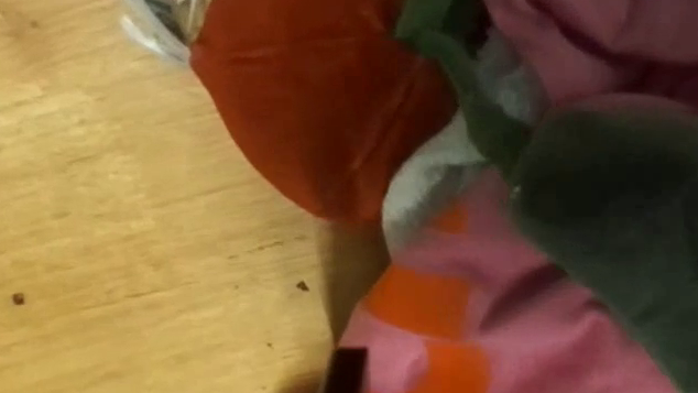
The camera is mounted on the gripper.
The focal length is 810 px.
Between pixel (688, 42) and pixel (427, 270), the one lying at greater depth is pixel (427, 270).
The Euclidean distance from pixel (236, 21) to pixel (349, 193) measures 5 cm.
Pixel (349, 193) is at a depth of 20 cm.
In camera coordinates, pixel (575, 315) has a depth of 17 cm.
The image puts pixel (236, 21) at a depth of 19 cm.
